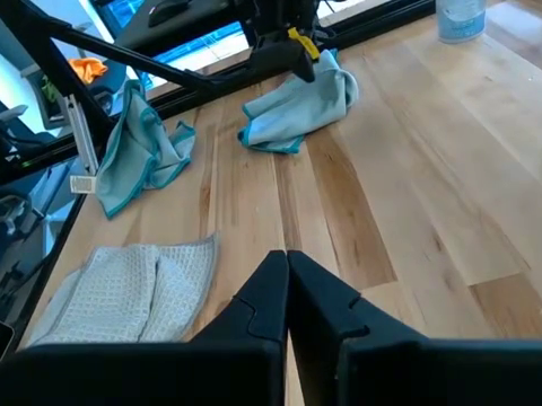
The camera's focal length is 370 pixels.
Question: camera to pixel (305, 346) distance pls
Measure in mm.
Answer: 83

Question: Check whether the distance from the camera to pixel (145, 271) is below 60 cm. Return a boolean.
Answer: true

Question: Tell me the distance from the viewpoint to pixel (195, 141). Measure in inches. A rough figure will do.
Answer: 23

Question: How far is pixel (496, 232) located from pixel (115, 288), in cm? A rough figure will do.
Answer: 35

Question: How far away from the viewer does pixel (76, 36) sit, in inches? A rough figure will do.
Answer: 23

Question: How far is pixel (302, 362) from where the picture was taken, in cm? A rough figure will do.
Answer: 9

